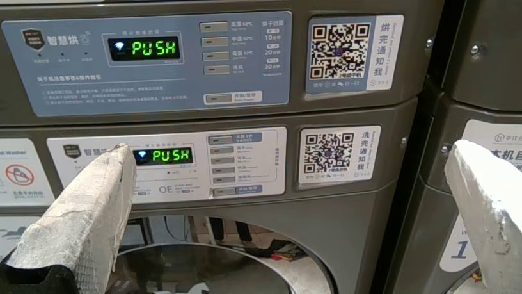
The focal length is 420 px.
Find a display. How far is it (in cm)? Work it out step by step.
Location: (161, 46)
Opposite edges: (109, 50), (179, 47)
Size in the image = sqrt((179 - 109)^2 + (50 - 47)^2) = 70 px
True size: about 6.9 cm
Distance from the camera = focal length * true size / size in the image = 420 * 6.9 / 70 = 41.4 cm
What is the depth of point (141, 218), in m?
0.555
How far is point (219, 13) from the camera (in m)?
0.397
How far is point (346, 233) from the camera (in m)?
0.614
